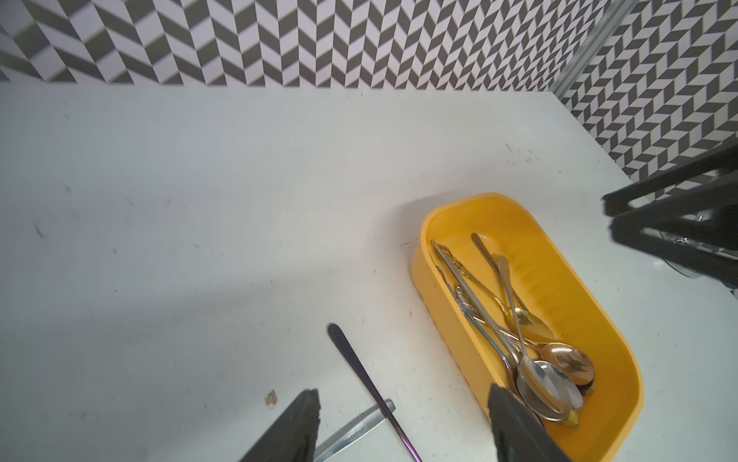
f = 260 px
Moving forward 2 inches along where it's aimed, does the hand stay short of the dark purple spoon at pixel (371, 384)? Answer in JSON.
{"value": true}
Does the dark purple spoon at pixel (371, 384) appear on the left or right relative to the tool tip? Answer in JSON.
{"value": "left"}
